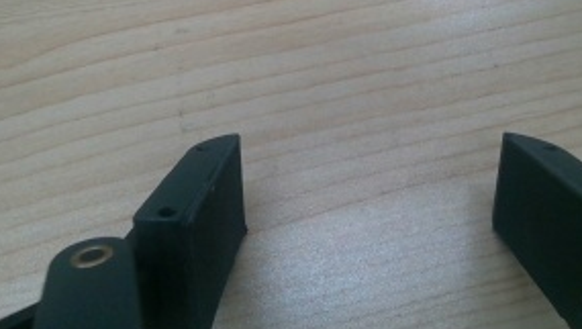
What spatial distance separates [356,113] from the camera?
0.416 feet

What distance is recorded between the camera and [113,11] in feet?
0.491

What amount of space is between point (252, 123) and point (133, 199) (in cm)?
3.7

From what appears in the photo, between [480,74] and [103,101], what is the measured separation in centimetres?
11.4

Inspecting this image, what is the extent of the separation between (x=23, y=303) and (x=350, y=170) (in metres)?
0.085

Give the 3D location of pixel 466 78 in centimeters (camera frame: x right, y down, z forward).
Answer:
(5.3, -2.6, 13.0)

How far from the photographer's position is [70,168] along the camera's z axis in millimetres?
125

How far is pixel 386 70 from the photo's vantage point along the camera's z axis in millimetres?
132

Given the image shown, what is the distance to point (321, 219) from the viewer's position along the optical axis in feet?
0.375

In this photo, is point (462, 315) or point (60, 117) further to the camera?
point (60, 117)

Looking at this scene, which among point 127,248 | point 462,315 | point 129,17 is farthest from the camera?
point 129,17

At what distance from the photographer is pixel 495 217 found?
4.35 inches

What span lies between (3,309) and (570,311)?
4.74 inches

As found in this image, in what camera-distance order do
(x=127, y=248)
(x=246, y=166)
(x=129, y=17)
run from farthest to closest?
(x=129, y=17)
(x=246, y=166)
(x=127, y=248)

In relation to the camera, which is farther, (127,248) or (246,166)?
(246,166)

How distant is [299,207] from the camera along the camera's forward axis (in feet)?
0.381

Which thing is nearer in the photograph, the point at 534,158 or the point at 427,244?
the point at 534,158

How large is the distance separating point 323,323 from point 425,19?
0.323 feet

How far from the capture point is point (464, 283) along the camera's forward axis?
10.5 cm

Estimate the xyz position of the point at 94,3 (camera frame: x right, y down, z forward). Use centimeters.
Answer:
(-6.6, -5.5, 15.2)

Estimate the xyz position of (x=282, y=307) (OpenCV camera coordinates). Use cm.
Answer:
(-0.2, 3.3, 10.6)

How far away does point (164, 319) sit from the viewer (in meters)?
0.073
